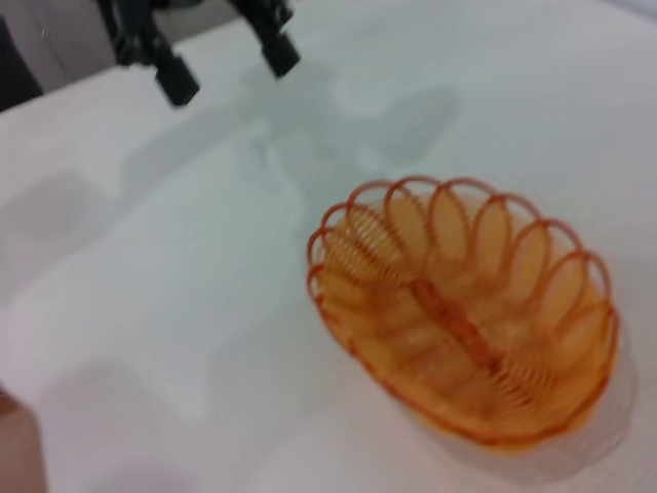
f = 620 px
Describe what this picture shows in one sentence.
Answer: An orange-yellow woven basket with a looped rim sits on a white surface, with the dark fingers of a gripper visible at the upper left.
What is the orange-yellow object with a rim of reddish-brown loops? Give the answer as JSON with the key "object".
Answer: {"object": "basket"}
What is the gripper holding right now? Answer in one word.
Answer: Nothing
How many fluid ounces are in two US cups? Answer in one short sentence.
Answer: Two US cups contain 16 fluid ounces.
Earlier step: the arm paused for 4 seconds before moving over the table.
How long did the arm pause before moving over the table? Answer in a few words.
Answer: 4 seconds
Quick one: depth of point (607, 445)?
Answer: Roughly 31.0cm
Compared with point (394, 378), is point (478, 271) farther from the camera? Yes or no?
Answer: Yes
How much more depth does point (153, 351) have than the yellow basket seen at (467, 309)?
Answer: Roughly 5.8cm
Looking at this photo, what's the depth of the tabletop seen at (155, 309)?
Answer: Roughly 43.3cm
